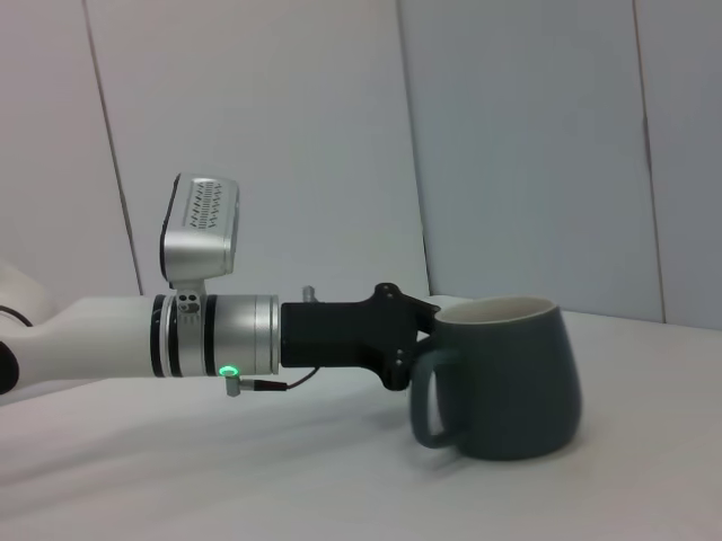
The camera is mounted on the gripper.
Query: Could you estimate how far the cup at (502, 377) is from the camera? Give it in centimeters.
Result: Maybe 42.6 centimeters.
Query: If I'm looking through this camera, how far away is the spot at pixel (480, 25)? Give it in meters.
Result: Its depth is about 0.826 meters.
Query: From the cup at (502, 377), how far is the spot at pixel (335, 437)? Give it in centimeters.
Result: It's about 14.7 centimeters.
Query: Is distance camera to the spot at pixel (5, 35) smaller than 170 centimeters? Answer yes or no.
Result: yes
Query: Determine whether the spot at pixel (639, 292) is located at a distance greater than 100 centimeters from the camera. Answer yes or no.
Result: no
